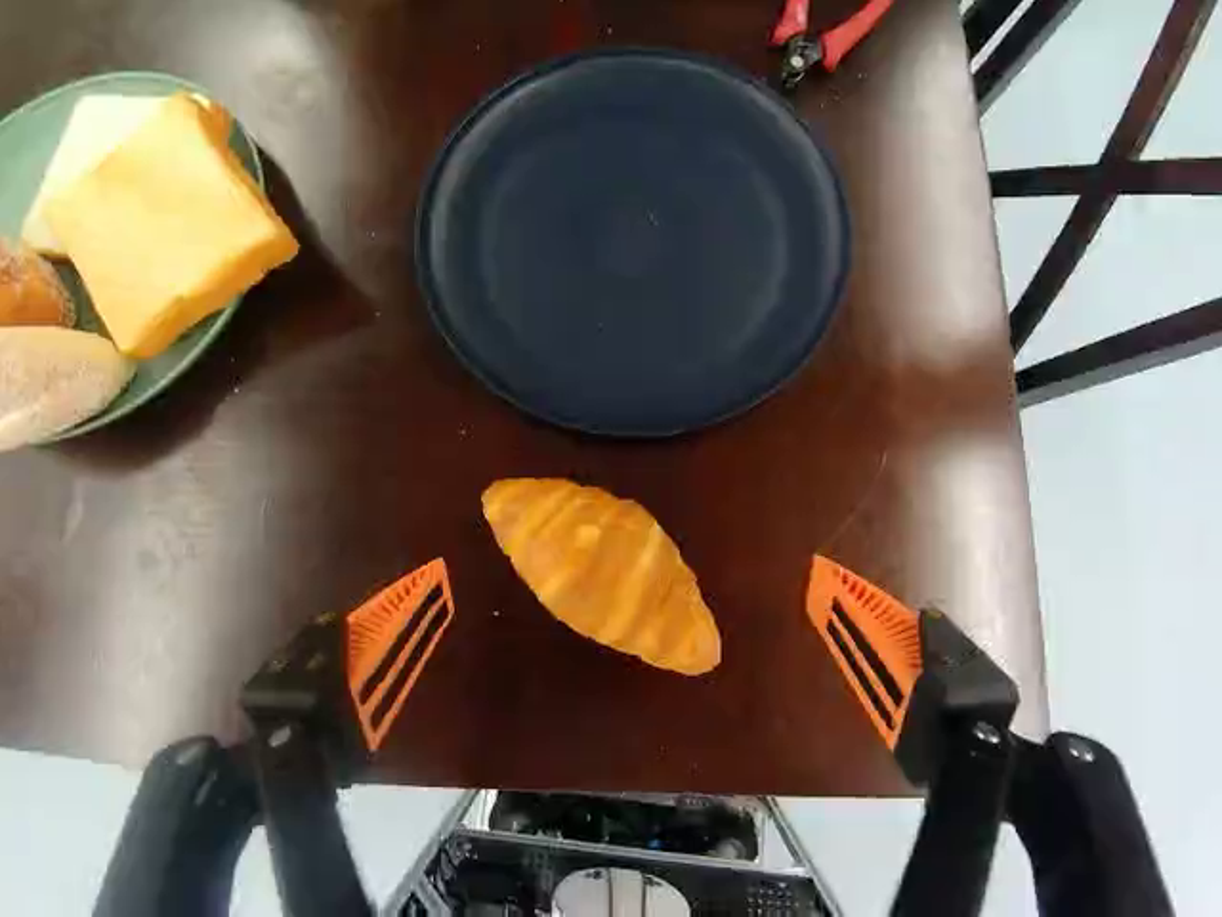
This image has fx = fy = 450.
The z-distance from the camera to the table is 26 centimeters.
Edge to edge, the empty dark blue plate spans 26 centimeters.
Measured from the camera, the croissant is 21 centimeters away.
